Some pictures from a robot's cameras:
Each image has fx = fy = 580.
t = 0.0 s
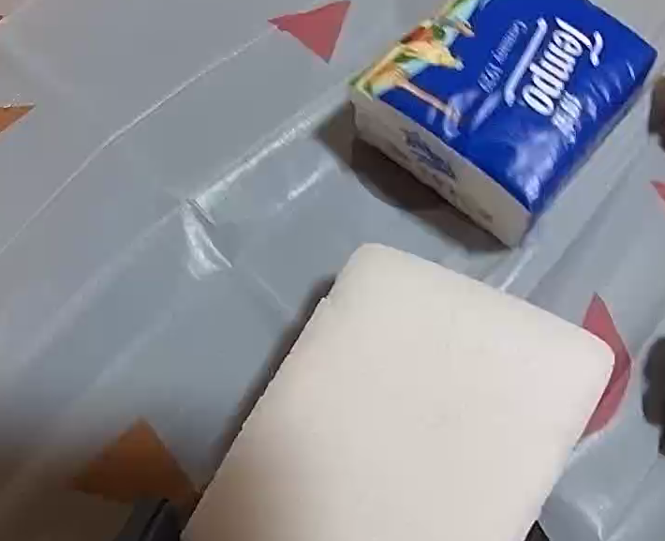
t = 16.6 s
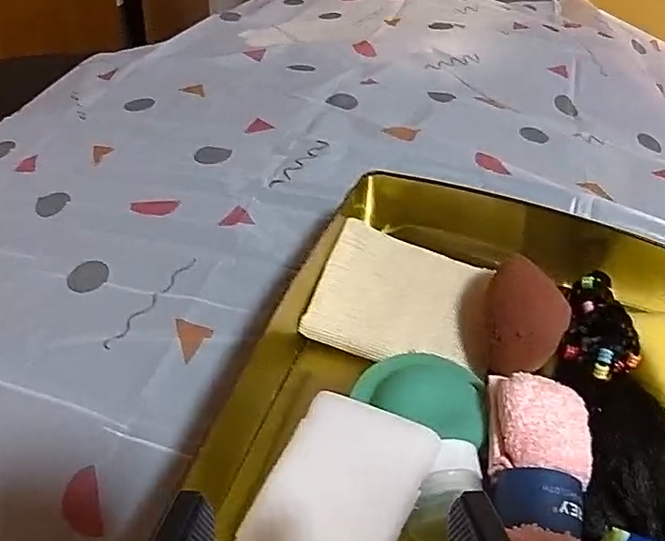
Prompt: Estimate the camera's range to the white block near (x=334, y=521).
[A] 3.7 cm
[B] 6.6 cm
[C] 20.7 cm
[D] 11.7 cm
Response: C

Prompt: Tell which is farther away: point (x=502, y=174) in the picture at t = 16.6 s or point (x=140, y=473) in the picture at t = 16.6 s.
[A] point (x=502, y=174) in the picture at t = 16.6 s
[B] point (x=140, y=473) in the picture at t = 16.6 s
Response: A

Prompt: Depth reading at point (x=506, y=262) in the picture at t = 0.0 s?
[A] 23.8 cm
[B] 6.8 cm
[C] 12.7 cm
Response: C

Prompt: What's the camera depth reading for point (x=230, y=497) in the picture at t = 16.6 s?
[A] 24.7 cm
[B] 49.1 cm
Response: A

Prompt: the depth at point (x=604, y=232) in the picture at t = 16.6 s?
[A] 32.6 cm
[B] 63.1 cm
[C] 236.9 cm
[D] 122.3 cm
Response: A

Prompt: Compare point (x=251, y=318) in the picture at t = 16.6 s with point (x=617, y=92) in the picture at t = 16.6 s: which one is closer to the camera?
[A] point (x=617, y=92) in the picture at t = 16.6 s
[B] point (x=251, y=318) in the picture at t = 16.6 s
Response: B

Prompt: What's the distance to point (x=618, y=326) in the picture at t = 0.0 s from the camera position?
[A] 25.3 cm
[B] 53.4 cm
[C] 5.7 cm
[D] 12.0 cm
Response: D

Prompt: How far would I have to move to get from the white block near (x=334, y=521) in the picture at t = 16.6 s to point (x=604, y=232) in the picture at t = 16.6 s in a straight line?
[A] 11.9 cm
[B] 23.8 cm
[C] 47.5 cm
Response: B

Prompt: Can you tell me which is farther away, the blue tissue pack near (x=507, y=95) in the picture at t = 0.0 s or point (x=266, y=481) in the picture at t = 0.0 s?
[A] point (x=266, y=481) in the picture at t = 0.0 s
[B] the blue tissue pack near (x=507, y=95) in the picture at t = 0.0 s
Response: B

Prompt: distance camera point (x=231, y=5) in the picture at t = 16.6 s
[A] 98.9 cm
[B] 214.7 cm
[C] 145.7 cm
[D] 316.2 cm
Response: C

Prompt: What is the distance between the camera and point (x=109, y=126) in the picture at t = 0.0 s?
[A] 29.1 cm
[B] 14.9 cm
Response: B

